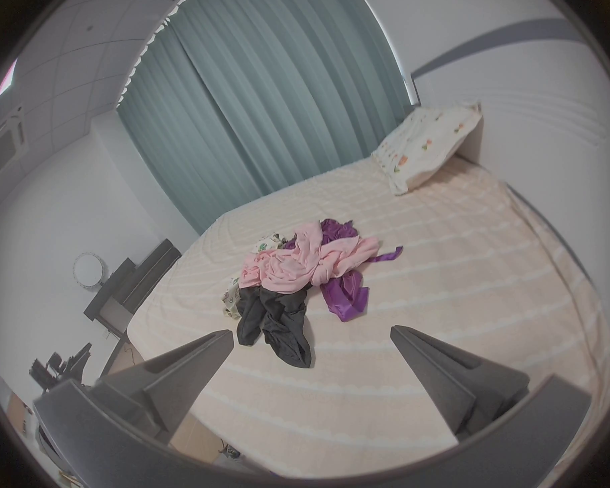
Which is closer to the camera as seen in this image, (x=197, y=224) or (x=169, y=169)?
(x=169, y=169)

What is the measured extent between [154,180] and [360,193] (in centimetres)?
310.9

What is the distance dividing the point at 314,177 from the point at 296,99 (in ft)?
2.373

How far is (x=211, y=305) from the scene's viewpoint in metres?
0.572

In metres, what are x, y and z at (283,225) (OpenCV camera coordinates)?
(-0.103, -0.085, 0.808)

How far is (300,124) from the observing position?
52.44 inches

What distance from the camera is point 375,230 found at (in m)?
0.480

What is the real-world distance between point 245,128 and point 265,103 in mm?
318

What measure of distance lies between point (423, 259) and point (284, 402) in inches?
15.73

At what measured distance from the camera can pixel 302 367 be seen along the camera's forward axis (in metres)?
0.281

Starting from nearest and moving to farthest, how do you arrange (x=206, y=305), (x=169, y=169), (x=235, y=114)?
(x=206, y=305) < (x=235, y=114) < (x=169, y=169)

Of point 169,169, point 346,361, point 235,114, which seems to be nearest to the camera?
point 346,361

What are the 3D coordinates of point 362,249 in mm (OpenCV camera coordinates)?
(139, 12, 408)

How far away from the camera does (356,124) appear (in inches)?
48.85

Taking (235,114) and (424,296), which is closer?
(424,296)

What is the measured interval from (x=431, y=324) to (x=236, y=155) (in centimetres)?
202.5

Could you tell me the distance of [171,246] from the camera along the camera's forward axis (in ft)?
7.709

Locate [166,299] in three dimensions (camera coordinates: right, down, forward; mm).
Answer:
(-807, 318, 814)

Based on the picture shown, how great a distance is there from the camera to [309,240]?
19.97 inches

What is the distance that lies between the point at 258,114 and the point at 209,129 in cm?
62.2

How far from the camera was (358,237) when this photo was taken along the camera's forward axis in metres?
0.455

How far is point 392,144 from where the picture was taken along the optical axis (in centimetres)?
79.9
